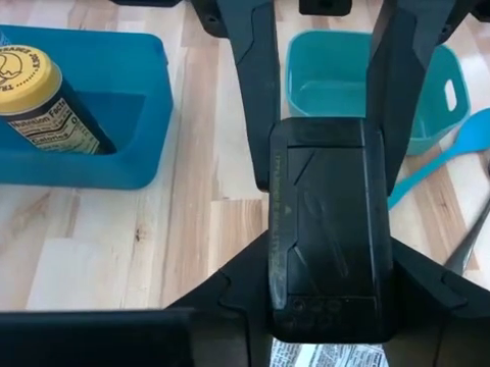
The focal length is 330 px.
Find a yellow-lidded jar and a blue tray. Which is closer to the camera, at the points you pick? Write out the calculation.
Yellow-lidded jar: at (18, 88), depth ≈ 19.5 cm
Blue tray: at (120, 86), depth ≈ 32.9 cm
Depths: 19.5 < 32.9
Answer: yellow-lidded jar
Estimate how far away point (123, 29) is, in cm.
38.3
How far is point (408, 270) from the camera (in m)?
0.075
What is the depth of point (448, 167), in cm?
31.6
